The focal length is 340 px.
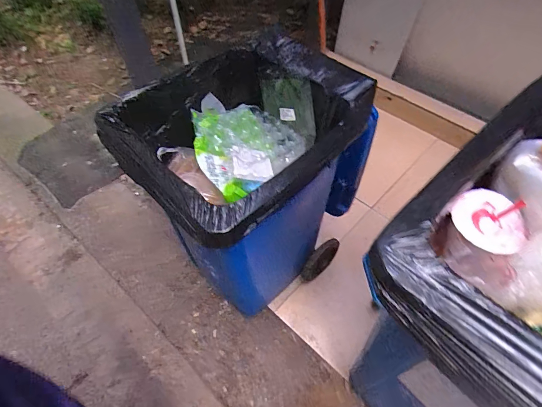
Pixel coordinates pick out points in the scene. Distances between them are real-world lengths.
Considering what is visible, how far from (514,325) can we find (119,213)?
4.439ft

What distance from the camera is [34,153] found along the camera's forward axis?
1552 millimetres

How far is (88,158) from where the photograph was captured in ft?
5.005

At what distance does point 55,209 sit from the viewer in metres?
1.403

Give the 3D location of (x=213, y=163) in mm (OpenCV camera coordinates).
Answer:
(-126, -87, 744)

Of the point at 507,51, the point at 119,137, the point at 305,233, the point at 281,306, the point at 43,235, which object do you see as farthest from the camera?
the point at 507,51

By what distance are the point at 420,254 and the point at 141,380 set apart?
1.082 m

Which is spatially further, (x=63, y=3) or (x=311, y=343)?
(x=63, y=3)

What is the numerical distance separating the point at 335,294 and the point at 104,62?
64.74 inches

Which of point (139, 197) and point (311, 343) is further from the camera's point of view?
point (139, 197)

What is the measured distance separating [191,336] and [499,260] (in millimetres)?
959

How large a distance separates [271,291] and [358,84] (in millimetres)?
691

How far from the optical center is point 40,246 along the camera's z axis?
4.409ft

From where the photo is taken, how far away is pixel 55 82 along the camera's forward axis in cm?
184.6

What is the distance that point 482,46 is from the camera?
1694mm

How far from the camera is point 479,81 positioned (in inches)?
71.98

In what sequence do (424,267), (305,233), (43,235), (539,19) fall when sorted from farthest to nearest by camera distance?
1. (539,19)
2. (43,235)
3. (305,233)
4. (424,267)

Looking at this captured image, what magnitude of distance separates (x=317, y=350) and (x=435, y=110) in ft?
4.596

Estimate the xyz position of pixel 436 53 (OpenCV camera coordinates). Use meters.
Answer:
(0.830, -0.753, 1.697)

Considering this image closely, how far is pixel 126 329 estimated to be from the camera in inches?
45.85

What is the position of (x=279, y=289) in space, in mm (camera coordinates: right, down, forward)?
(29, 287, 1134)

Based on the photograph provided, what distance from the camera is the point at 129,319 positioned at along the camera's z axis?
3.861ft
